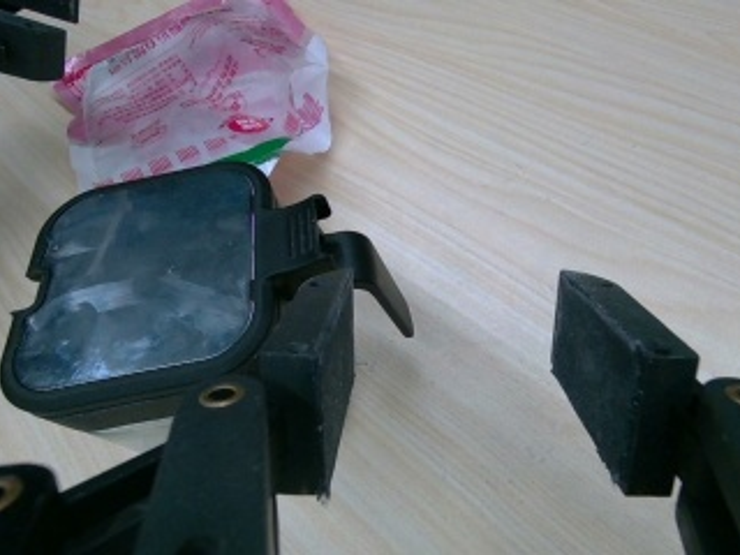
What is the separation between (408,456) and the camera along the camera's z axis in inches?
7.48

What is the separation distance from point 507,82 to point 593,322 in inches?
9.53

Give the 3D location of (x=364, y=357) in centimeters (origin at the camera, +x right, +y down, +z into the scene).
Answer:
(-0.2, 3.4, 21.4)

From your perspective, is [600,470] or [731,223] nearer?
[600,470]

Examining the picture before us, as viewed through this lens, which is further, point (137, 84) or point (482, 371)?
point (137, 84)

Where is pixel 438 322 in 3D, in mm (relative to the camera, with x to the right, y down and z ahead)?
(30, 19, 216)

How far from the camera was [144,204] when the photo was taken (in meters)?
0.159

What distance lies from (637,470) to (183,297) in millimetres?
115

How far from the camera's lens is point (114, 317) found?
14.1cm

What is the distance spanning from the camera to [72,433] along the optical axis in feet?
0.730

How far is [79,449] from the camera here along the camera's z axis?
218mm

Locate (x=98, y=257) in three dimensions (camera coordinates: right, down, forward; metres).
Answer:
(-0.078, -0.006, 0.152)

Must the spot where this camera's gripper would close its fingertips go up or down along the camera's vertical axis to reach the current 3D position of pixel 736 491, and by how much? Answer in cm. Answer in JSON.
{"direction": "down", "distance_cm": 1.7}

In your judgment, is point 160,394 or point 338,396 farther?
point 160,394

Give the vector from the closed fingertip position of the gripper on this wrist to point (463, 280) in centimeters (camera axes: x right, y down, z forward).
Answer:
(2.4, -0.5, 11.3)

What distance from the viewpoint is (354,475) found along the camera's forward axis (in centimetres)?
19.0

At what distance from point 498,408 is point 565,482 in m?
0.035

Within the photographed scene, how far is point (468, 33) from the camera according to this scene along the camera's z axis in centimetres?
31.5

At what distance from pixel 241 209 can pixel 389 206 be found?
114mm

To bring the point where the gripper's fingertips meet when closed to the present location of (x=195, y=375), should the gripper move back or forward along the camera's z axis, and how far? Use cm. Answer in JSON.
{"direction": "forward", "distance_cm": 1.9}

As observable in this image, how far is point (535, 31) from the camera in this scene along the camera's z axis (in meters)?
0.305

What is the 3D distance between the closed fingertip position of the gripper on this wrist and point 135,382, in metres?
0.083

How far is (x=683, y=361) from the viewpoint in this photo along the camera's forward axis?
0.066 m

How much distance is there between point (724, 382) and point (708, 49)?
29.1 centimetres

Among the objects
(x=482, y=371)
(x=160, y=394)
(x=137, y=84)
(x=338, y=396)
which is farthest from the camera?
(x=137, y=84)

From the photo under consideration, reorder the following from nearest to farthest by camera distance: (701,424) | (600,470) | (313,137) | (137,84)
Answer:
(701,424) < (600,470) < (313,137) < (137,84)

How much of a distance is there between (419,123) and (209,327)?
0.190 meters
